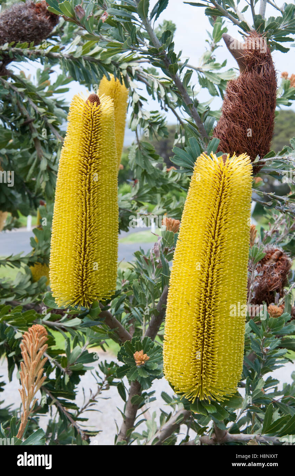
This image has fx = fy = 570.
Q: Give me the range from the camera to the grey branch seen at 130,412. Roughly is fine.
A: 30 inches
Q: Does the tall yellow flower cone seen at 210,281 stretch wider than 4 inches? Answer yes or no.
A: no
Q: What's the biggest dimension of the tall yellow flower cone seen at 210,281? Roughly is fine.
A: 9 inches
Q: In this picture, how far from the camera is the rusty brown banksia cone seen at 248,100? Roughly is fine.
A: 23 inches
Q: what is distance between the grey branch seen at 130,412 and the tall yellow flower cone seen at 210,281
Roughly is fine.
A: 12 inches
